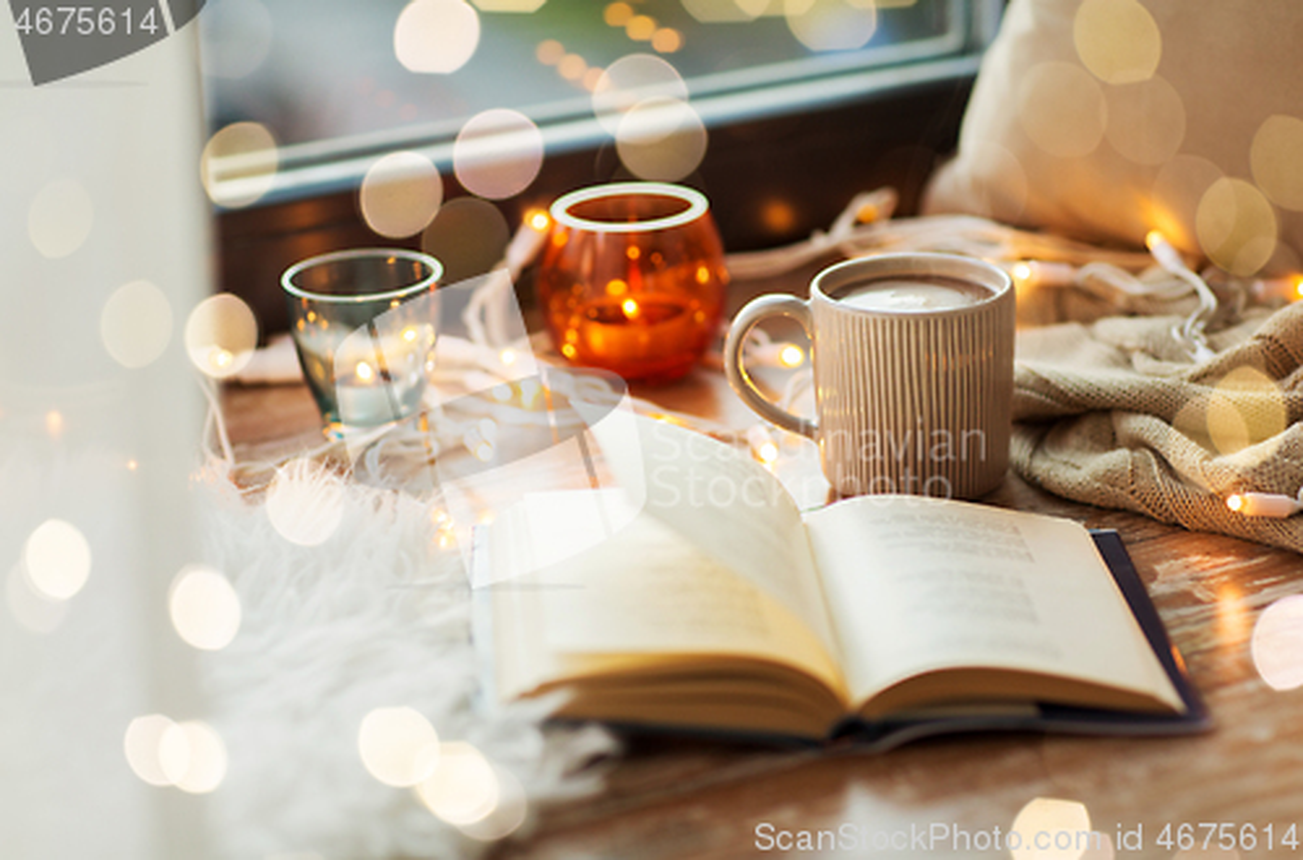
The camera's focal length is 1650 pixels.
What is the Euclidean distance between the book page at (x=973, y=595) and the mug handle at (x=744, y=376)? 17.4 centimetres
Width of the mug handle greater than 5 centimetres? Nope
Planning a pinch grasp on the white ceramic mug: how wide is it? 12.1 centimetres
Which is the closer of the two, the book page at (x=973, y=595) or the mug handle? The book page
